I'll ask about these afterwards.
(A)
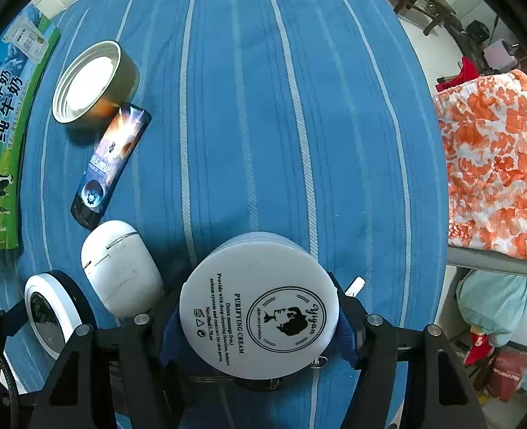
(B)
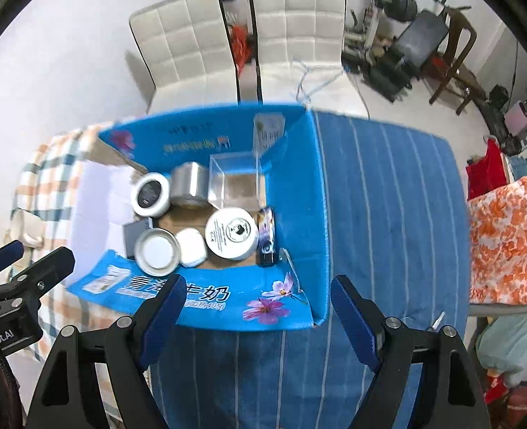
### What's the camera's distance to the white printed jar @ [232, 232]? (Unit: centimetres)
31

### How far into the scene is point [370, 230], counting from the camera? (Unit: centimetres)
33

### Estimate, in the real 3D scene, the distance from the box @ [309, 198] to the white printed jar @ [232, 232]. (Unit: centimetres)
12

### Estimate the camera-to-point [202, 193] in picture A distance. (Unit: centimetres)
12

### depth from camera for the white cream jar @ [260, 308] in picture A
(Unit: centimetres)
8

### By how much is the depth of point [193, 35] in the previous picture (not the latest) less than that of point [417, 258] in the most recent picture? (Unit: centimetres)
20

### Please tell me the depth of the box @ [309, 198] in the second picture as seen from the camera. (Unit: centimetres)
24

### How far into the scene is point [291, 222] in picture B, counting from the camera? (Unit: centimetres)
28

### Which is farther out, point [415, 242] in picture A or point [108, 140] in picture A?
point [415, 242] in picture A

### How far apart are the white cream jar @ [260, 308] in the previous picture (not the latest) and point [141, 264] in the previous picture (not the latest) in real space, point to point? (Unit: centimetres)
7

